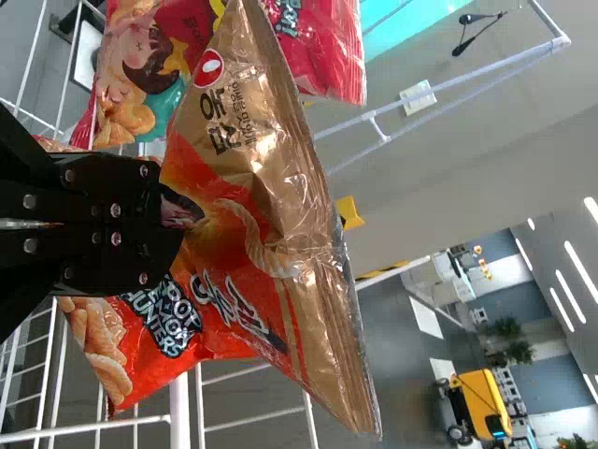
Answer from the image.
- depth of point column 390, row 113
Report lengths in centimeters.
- About 147.3 centimeters from the camera.
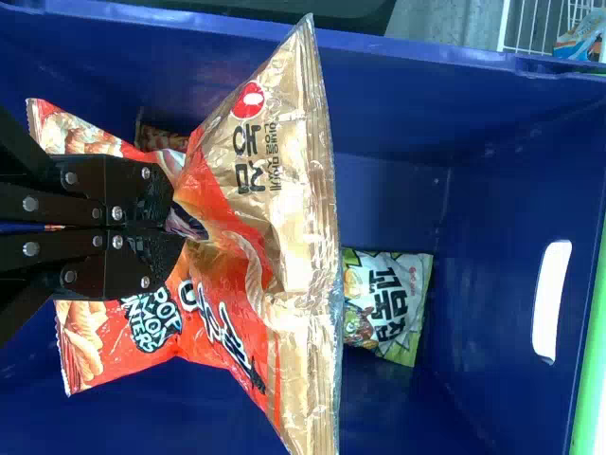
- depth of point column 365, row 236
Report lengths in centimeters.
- About 34.9 centimeters from the camera.
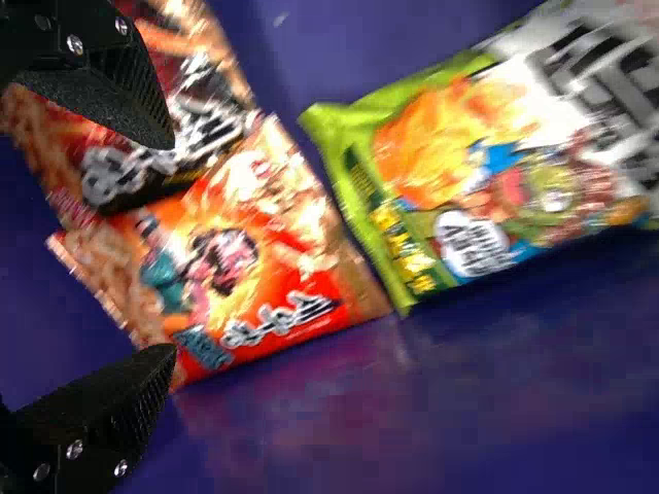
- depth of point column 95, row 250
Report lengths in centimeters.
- About 32.1 centimeters from the camera.
